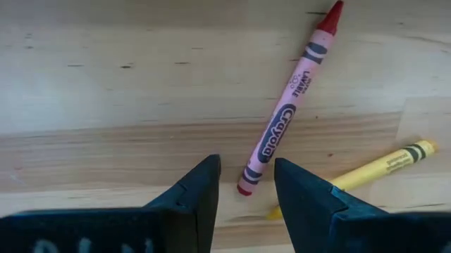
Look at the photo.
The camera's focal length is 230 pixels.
Aligning the fingers with the red-pink crayon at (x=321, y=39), as seen in the wrist camera, takes a vertical move of 6 cm up.
Measured against the claw, the red-pink crayon lies right.
